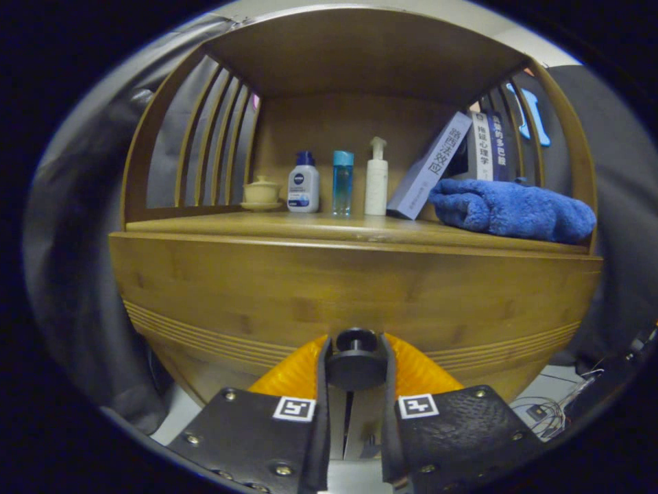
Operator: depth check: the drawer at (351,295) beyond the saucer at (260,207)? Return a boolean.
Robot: false
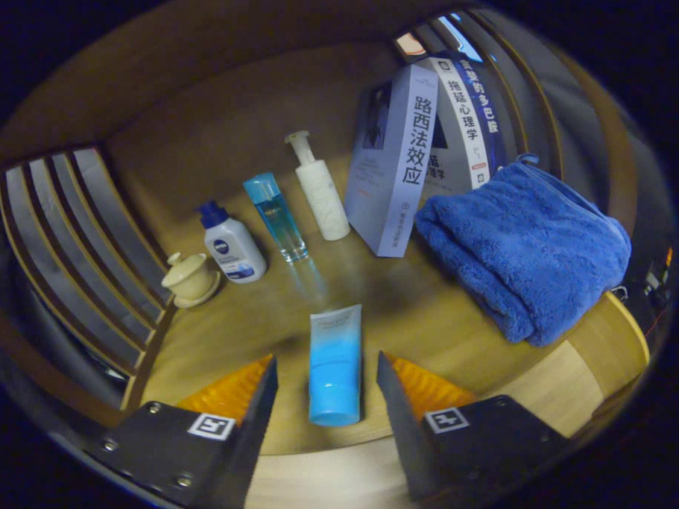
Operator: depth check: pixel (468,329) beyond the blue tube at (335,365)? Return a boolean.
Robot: true
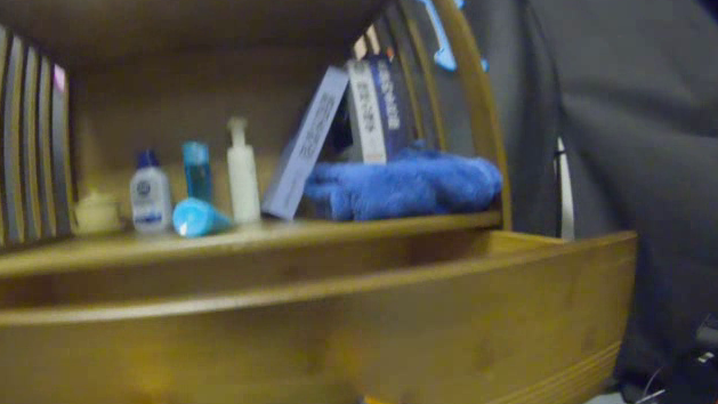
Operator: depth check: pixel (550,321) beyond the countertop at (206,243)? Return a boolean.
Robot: false
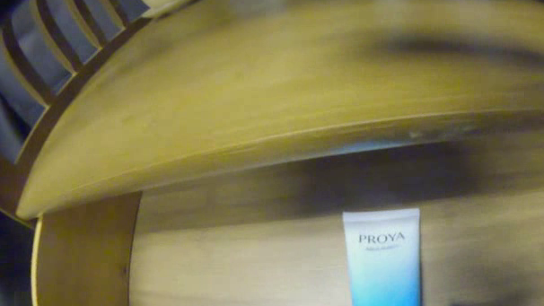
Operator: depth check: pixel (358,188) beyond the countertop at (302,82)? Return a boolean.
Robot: true
